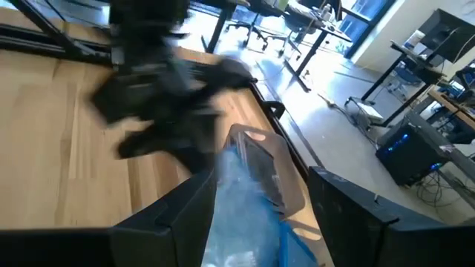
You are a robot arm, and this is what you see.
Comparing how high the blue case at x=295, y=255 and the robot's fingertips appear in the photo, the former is lower.
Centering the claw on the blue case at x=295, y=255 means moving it 0.07m to the right and 0.25m down.
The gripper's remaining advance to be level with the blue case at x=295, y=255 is 0.18m.
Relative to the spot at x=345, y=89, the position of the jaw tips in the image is lower.
